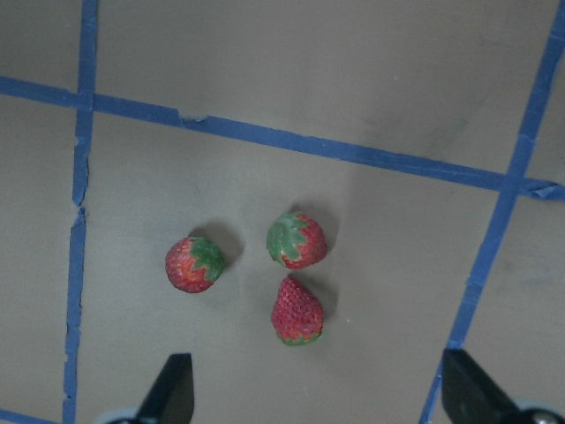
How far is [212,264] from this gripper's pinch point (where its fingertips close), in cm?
9.0

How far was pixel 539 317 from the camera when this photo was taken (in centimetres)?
24.6

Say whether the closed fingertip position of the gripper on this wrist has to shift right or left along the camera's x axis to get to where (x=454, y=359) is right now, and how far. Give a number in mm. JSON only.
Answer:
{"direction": "right", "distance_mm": 45}

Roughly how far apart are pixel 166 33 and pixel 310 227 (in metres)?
0.129

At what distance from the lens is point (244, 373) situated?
27.3 centimetres

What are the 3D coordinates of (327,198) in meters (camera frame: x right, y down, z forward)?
(0.025, -0.009, 0.237)

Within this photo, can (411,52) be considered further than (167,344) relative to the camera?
No

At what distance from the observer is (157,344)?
10.71 inches

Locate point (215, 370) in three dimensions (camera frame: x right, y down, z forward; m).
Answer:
(-0.046, 0.105, 0.274)

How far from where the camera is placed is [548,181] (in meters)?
0.224

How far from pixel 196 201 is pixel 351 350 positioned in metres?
0.135

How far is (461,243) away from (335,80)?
0.385ft

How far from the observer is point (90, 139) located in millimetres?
238

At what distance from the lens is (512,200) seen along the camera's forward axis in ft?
0.749

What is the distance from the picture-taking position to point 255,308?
0.260 meters

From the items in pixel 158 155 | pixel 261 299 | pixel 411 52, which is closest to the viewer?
pixel 411 52

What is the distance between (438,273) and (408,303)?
0.085ft

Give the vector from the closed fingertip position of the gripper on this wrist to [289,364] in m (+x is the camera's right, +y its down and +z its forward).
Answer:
(-0.009, 0.041, 0.108)

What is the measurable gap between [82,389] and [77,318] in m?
0.057

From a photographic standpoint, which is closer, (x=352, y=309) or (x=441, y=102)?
(x=441, y=102)

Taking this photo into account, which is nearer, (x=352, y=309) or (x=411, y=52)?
(x=411, y=52)

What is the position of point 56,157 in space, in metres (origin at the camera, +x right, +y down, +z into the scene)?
(-0.134, -0.033, 0.242)

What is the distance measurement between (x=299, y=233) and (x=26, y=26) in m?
0.188

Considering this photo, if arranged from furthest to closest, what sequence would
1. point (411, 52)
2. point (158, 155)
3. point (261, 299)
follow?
point (261, 299), point (158, 155), point (411, 52)

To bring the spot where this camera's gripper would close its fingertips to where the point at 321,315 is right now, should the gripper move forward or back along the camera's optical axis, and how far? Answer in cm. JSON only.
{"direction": "forward", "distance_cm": 7.7}

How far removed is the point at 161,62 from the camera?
0.732ft

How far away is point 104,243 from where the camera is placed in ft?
0.837
